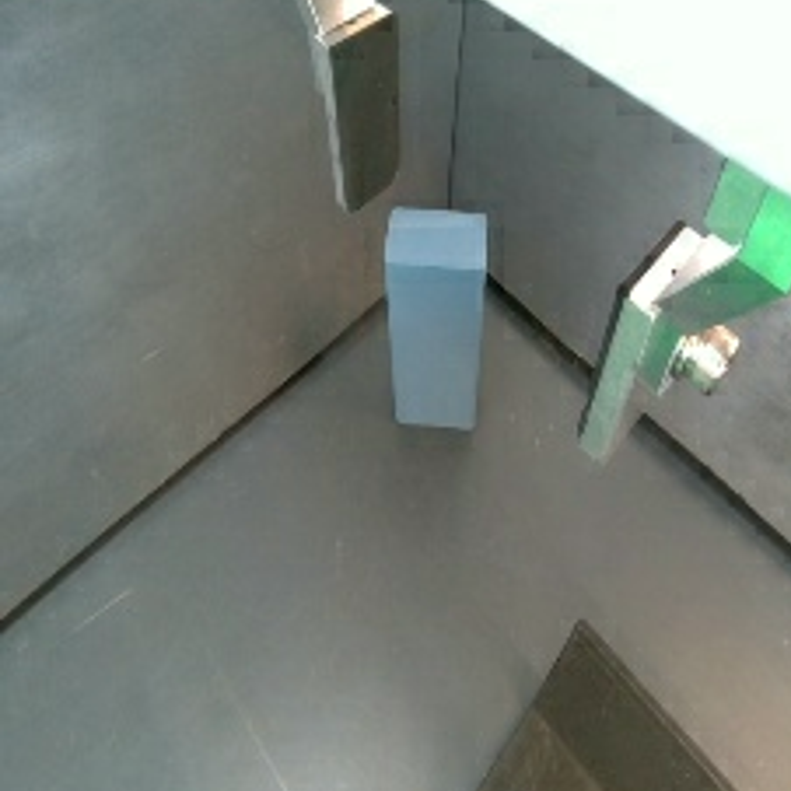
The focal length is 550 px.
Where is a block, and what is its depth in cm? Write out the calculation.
Position in the image: (435, 264)
Edge pixels: (390, 320), (481, 320)
Span in the image = 481 - 390 = 91 px
Real span ≈ 4.7 cm
Distance from the camera = focal length × real span / span in the image = 550 × 4.7 / 91 = 28.4 cm
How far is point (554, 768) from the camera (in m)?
0.249
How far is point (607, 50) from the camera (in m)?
0.076
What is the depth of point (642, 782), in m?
0.234
